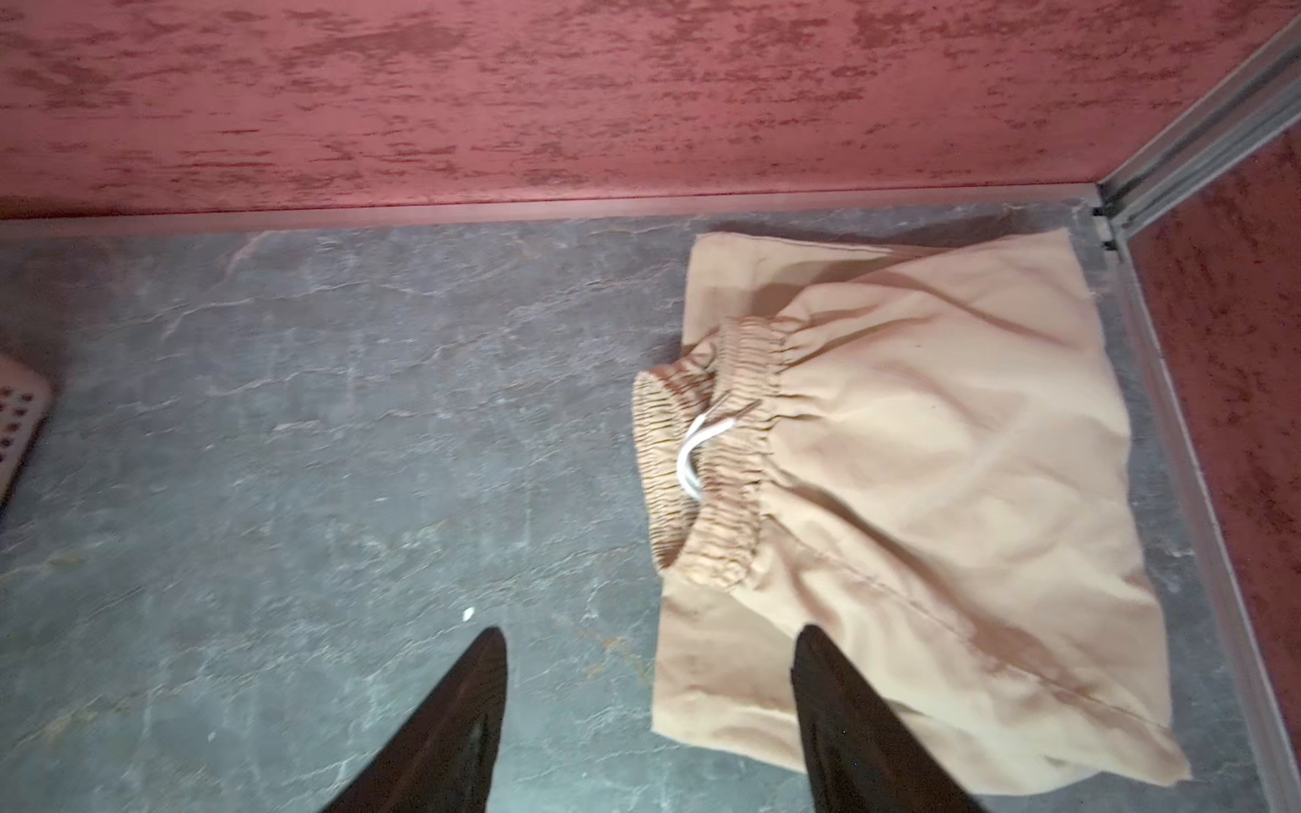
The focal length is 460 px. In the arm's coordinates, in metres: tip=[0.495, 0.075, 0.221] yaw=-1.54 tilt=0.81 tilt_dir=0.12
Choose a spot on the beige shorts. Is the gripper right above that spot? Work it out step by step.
Beige shorts: at (951, 458)
Spot straight below the gripper: (669, 596)
Gap right in the image: about 0.164 m
Gap up in the image: about 0.070 m
Image right, in the arm's axes = (cos(yaw), sin(yaw)) = (cos(-1.54), sin(-1.54)) = (0.031, -1.000)
Image up, in the arm's axes = (-sin(yaw), cos(yaw)) = (1.000, 0.031)
Move = gap right * image right + gap up * image up = 0.164 * (0.031, -1.000) + 0.070 * (1.000, 0.031) = (0.075, -0.162) m
Target = tip + move = (0.495, 0.075) + (0.075, -0.162) = (0.570, -0.087) m
Length of the move = sqrt(0.075^2 + (-0.162)^2) = 0.179 m
Lined up (within 0.02 m)? 0.179 >= 0.02, so no
